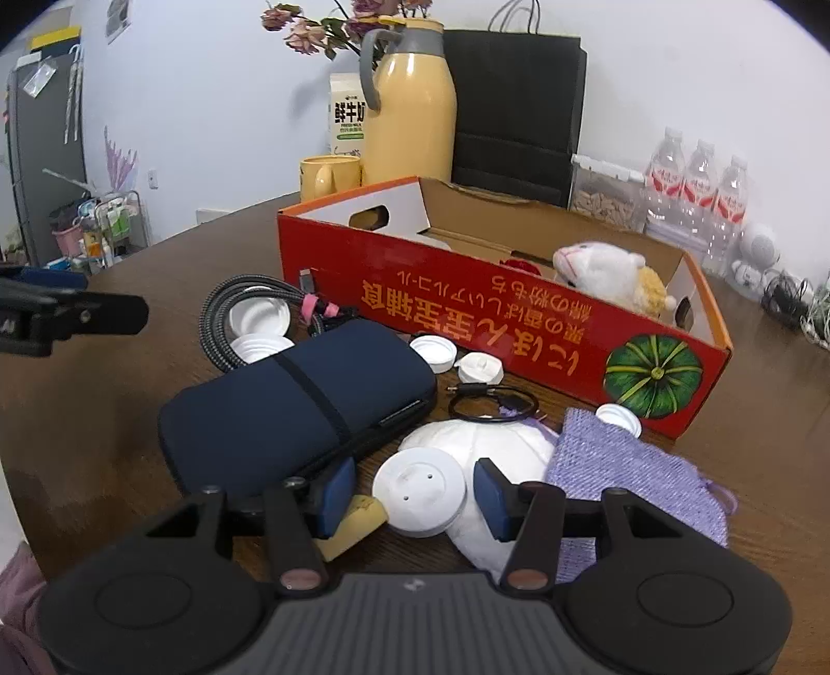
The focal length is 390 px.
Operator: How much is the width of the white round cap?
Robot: 3.2 centimetres
